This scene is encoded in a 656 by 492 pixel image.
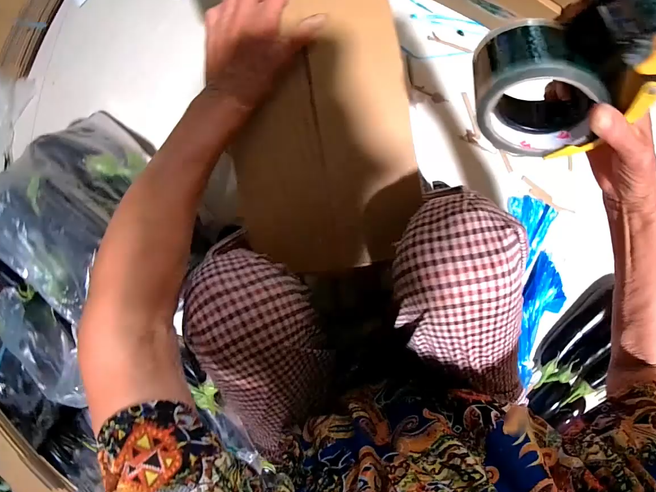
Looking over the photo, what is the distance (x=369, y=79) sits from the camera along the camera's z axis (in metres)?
0.30

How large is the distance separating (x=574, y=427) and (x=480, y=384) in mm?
107

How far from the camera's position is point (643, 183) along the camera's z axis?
16.5 cm

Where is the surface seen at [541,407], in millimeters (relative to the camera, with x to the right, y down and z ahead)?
(514, 398, 663)

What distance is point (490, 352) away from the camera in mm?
260

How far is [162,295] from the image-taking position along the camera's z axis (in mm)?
232

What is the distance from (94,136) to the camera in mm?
501

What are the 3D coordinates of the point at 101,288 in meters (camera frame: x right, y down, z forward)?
(-0.153, 0.027, 0.196)

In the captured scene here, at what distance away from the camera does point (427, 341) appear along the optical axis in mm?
270

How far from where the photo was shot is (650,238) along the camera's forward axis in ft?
0.62

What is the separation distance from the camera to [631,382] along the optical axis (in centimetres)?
21.8

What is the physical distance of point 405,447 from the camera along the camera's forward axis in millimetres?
239

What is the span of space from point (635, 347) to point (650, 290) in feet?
0.22

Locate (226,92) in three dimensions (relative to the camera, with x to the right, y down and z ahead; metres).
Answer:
(-0.090, -0.133, 0.272)

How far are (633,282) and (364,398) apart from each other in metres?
0.29

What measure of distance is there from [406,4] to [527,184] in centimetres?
43.3
